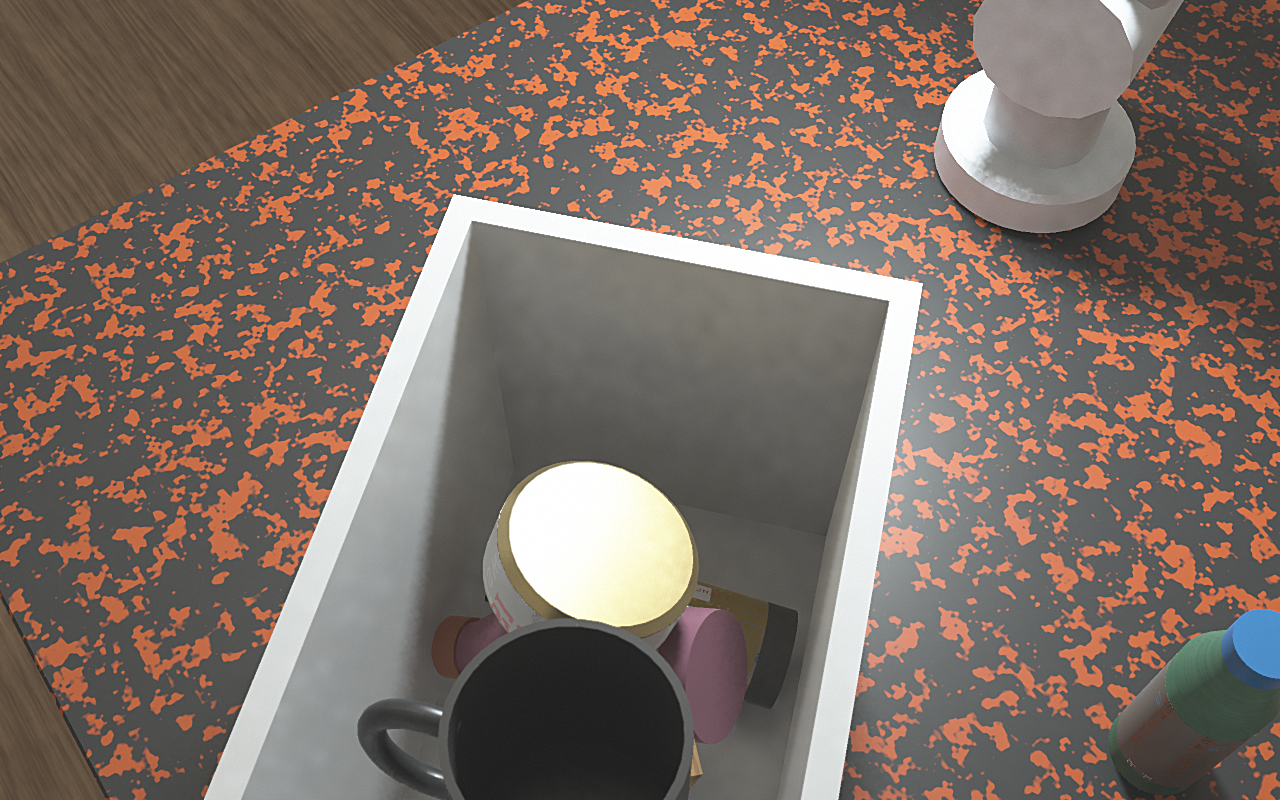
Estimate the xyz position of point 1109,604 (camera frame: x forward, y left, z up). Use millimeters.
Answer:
(702, -248, -108)

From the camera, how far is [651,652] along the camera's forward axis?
0.435 metres

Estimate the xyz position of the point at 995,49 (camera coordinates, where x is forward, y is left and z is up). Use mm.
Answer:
(745, -200, 197)

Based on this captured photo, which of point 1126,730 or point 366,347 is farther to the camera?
point 366,347

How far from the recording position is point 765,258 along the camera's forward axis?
546 mm

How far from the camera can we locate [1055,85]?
739mm

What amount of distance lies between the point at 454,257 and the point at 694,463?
0.197 meters

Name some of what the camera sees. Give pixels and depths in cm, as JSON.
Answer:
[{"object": "bottle", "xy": [1200, 706], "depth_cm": 56.6}]

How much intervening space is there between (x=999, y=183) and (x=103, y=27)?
185.3 centimetres

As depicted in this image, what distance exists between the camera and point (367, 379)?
0.777 m

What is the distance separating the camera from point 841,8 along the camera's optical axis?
3.085 feet

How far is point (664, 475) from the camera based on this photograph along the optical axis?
2.315 feet

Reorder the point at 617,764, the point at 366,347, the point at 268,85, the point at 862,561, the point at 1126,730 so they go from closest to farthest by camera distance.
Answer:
1. the point at 862,561
2. the point at 617,764
3. the point at 1126,730
4. the point at 366,347
5. the point at 268,85

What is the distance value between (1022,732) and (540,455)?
11.29 inches

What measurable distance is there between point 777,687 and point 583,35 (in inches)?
19.70

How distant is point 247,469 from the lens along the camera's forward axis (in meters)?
0.745

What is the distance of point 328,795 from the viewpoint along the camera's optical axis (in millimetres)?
523

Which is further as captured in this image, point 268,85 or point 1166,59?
point 268,85
